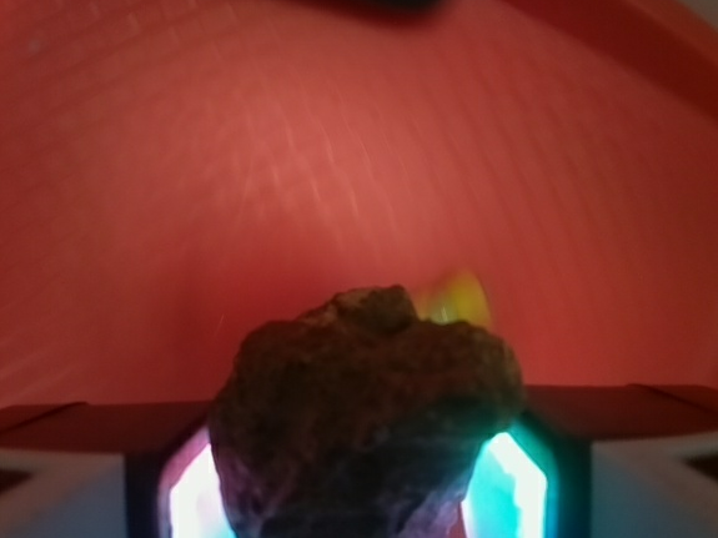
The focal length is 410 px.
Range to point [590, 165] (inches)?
5.6 in

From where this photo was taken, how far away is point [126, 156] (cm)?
12.2 cm

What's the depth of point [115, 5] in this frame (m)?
0.117 m

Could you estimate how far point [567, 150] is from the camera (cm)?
14.1 cm

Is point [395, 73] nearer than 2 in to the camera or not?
No

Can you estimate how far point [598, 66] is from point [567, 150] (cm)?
3.1 cm

